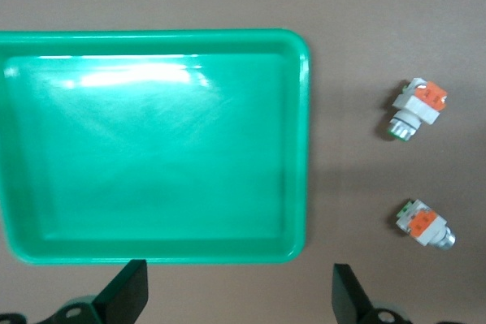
* **fingertips to the green tray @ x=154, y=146 along approach axis (m):** 0.192
* **lateral correction for the green tray (m):** left by 0.108
